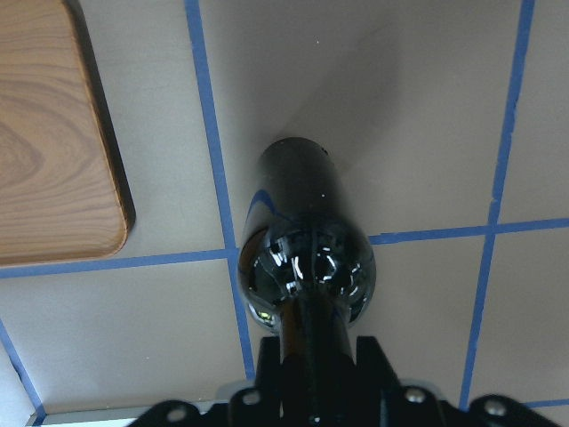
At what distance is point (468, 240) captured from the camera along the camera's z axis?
0.386 metres

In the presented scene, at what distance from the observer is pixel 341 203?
0.233 metres

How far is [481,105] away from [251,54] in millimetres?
187

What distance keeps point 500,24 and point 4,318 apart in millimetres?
509

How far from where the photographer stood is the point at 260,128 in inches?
13.07

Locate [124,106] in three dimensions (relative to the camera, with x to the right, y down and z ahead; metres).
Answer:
(-0.126, -0.084, 0.320)

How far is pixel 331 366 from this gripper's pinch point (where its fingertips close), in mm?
20

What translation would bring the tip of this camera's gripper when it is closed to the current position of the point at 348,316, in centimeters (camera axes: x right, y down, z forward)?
(1.6, -1.0, 3.4)

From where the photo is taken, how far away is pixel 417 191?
0.362 metres

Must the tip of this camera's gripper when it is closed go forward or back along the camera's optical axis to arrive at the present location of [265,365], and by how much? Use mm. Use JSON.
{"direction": "back", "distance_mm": 26}

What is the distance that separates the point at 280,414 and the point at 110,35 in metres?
0.288

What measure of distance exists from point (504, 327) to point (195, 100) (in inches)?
15.09

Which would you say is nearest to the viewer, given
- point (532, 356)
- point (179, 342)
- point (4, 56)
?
point (4, 56)

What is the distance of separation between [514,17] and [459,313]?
27.5cm

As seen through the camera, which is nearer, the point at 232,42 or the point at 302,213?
the point at 302,213

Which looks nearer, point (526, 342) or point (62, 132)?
point (62, 132)

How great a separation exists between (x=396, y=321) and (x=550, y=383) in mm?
217

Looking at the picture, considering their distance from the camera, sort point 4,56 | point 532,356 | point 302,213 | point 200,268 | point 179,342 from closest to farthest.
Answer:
point 302,213 < point 4,56 < point 200,268 < point 179,342 < point 532,356

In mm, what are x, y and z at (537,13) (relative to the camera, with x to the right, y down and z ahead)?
(185, -148, 302)

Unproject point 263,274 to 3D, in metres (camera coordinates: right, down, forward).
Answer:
(-0.011, 0.028, 0.196)

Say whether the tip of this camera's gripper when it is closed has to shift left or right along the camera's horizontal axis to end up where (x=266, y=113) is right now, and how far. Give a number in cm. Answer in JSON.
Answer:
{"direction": "left", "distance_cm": 2.9}

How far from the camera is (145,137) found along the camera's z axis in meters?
0.331

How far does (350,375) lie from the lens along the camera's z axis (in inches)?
5.44

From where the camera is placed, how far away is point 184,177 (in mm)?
348

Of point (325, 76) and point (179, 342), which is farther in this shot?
point (179, 342)

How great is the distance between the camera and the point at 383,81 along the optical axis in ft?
1.047

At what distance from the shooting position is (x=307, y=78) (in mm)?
316
